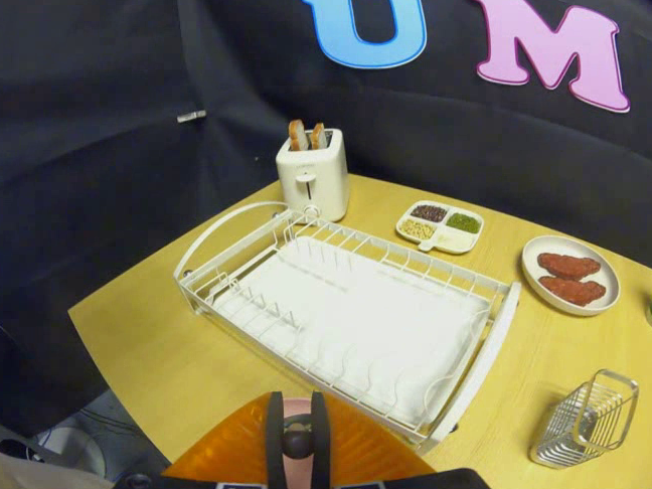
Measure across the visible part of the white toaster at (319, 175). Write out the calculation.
True size ≈ 12.5 cm
Edges: (279, 180), (346, 172)
Apparent size = √((346 − 279)² + (180 − 172)²) = 67 px
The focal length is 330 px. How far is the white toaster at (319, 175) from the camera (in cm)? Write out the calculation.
Depth = focal length × true size ÷ apparent size = 330 × 12.5 ÷ 67 = 61.6 cm
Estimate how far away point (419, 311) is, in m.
0.431
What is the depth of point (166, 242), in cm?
98.8
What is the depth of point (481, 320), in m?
0.394
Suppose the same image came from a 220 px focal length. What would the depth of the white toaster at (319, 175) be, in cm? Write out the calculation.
Depth = focal length × true size ÷ apparent size = 220 × 12.5 ÷ 67 = 41.0 cm
